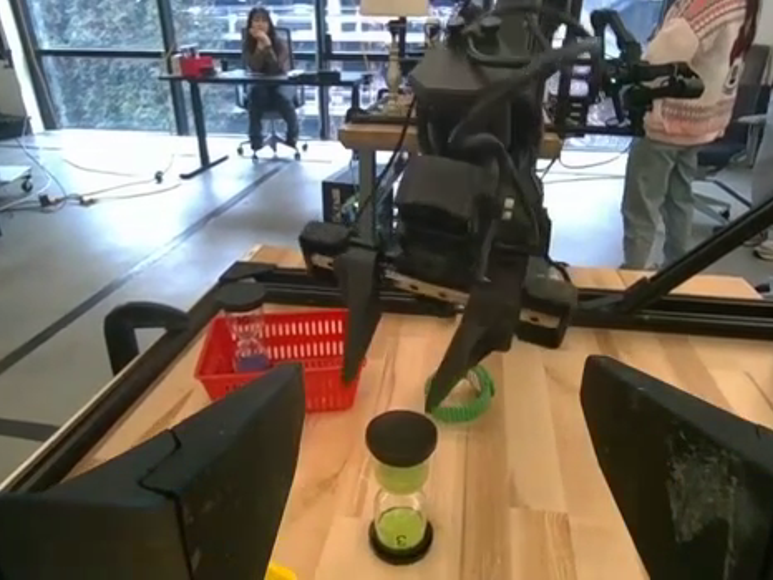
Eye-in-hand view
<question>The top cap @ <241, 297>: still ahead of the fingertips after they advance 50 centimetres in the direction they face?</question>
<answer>Nope.</answer>
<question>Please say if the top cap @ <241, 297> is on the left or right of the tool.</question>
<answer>Confirmed: left.</answer>
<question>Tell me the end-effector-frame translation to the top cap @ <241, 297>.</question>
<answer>You'd move 16.5 centimetres left, 13.0 centimetres down and 38.2 centimetres forward.</answer>
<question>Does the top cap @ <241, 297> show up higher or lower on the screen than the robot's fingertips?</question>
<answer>The top cap @ <241, 297> is higher in the shot.</answer>
